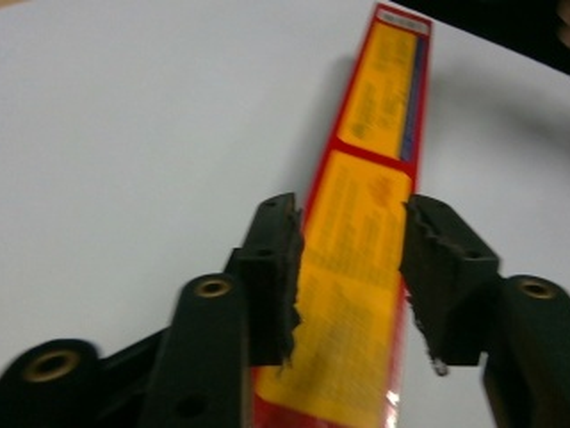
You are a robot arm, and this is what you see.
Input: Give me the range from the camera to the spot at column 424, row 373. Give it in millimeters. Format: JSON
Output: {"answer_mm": 180}
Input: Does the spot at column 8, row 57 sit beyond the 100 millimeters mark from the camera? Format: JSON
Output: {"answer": true}
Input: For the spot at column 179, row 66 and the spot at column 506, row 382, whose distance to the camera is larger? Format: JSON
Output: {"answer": "spot at column 179, row 66"}
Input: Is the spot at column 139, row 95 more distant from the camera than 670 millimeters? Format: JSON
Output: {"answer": false}
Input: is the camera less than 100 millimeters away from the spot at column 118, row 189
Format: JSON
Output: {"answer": false}
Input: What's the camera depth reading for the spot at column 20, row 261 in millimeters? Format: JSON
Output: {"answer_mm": 200}
